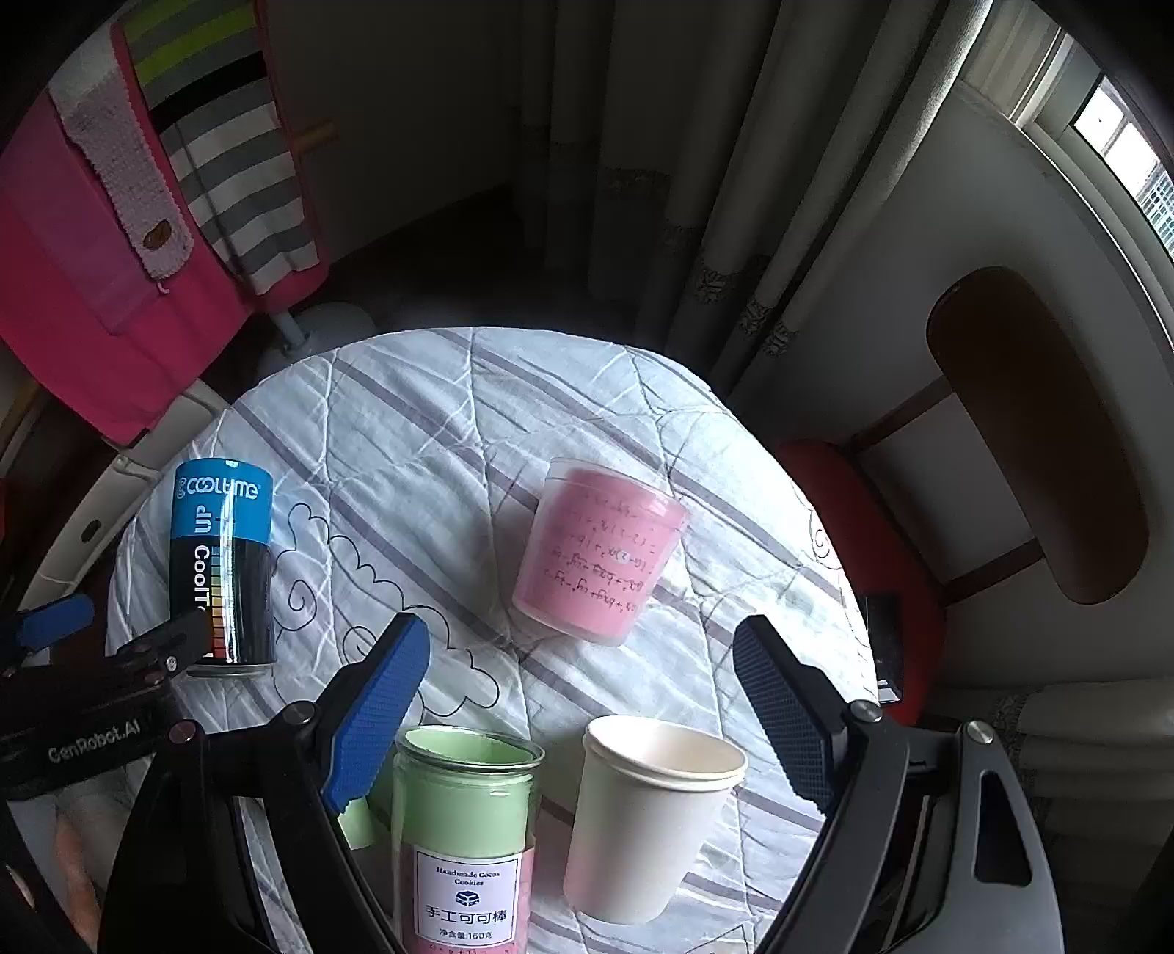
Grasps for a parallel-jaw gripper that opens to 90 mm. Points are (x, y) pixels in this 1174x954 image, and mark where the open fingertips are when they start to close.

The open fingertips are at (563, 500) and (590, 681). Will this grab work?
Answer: No

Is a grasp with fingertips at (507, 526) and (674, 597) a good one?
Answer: Yes

